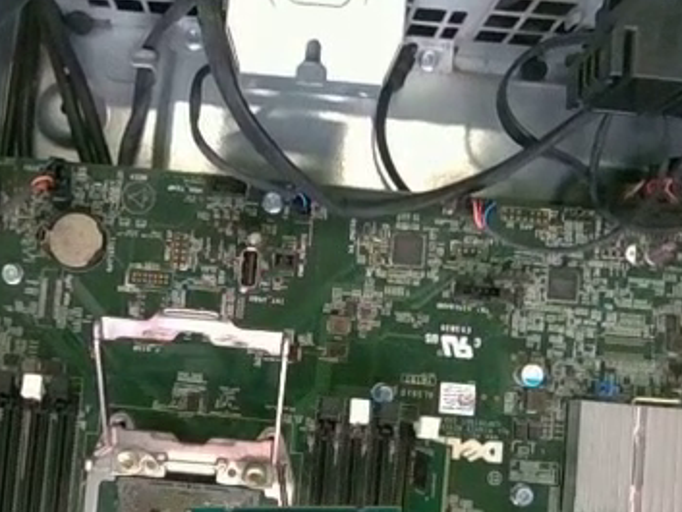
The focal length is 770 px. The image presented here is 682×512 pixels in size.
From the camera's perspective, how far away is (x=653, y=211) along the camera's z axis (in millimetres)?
295

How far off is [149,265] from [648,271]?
0.185 metres

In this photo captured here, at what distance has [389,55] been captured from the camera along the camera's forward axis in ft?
0.702

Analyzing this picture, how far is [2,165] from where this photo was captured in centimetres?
27.9

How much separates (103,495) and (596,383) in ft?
0.603

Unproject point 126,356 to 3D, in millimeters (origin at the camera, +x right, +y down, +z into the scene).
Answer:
(-79, 37, 274)

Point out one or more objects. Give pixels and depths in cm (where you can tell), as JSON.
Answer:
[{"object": "silver finned heatsink block", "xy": [634, 462], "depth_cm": 27.8}, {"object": "green motherboard", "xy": [509, 339], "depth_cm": 29.0}, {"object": "big square window", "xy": [190, 368]}]

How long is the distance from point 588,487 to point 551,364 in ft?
0.148

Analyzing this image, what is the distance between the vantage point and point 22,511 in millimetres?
260

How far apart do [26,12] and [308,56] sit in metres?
0.151

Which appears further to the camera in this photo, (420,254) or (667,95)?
(420,254)

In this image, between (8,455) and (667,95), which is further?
(8,455)

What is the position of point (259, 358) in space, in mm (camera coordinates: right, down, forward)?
(-30, 38, 279)

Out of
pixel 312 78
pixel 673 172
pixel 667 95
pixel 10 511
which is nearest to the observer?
pixel 312 78

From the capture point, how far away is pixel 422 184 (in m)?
0.307

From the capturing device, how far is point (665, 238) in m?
0.300

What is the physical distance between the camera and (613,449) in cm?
27.8

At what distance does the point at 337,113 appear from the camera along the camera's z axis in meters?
0.309
